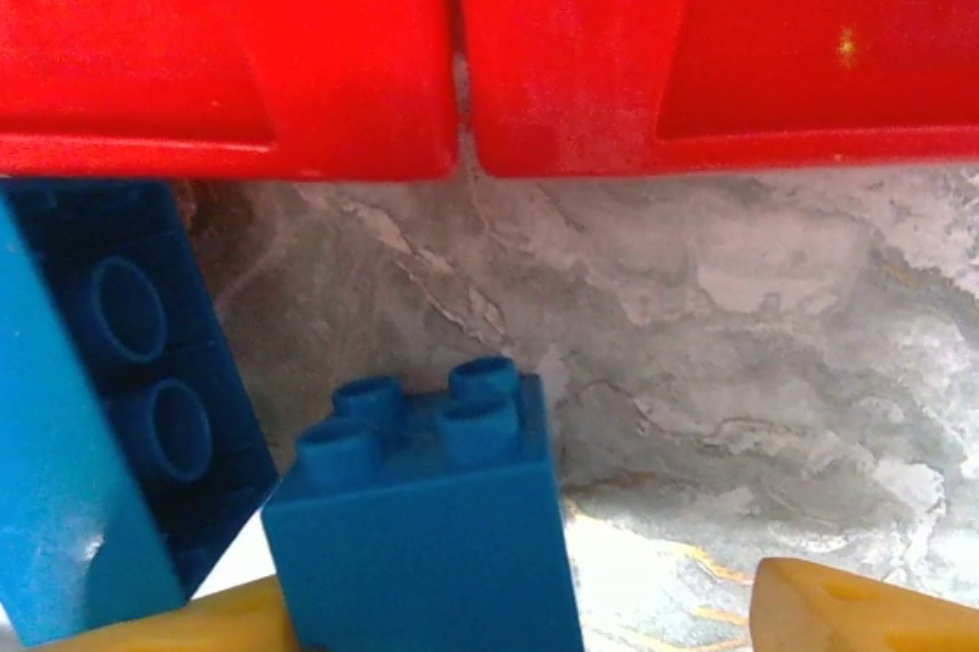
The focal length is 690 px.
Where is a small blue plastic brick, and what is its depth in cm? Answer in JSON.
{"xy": [413, 521], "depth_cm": 7.2}
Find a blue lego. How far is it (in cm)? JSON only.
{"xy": [123, 468], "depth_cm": 7.0}
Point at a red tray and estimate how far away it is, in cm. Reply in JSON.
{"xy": [638, 43], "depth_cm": 5.0}
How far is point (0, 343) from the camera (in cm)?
6.6
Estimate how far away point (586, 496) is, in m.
0.107
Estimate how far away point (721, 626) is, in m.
0.114
